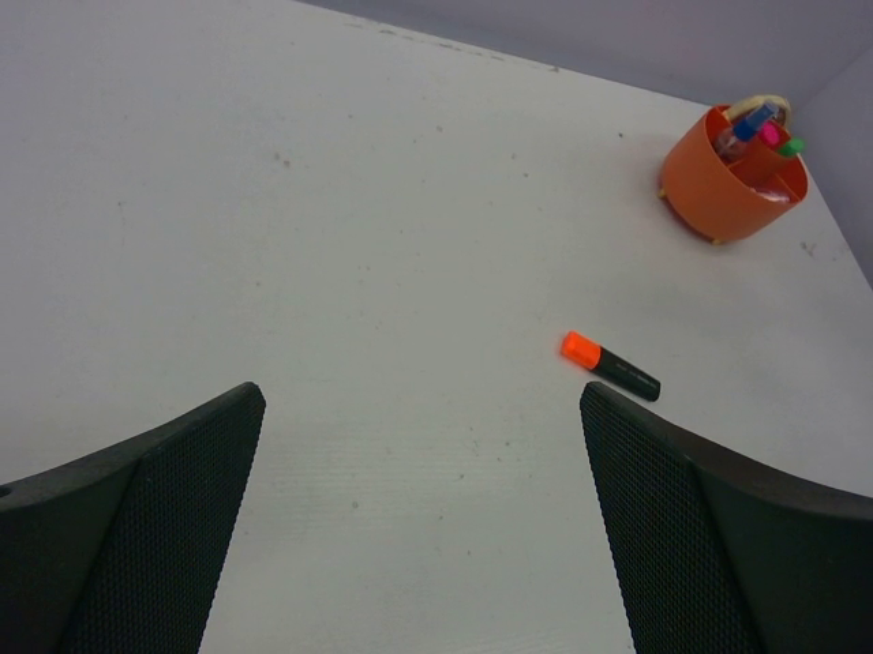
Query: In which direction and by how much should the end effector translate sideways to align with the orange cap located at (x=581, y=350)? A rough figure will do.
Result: The arm's lateral step to align the jaws with the orange cap located at (x=581, y=350) is 14 cm to the right.
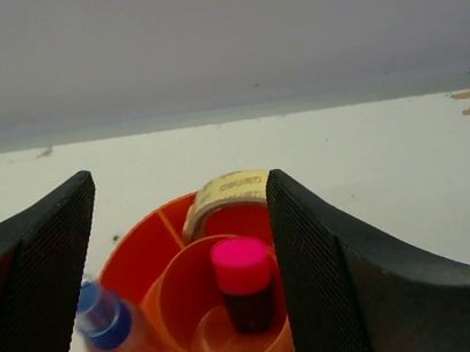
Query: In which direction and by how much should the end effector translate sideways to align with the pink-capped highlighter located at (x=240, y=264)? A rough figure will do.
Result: The arm's lateral step to align the jaws with the pink-capped highlighter located at (x=240, y=264) is 3 cm to the right.
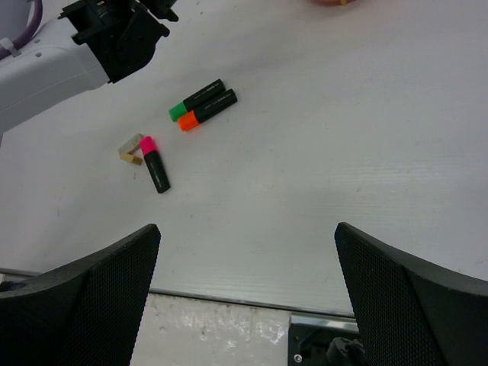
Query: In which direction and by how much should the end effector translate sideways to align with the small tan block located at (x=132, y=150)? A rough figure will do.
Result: The arm's lateral step to align the jaws with the small tan block located at (x=132, y=150) is 21 cm to the left.
